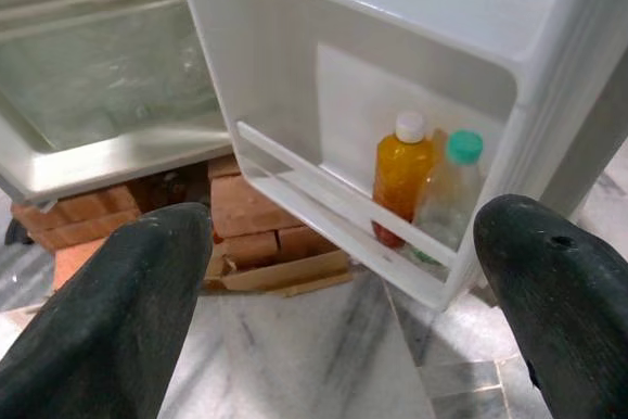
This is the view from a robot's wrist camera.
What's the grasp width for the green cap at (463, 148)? I'd estimate 3.1 centimetres.
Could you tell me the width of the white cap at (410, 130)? roughly 2.8 centimetres
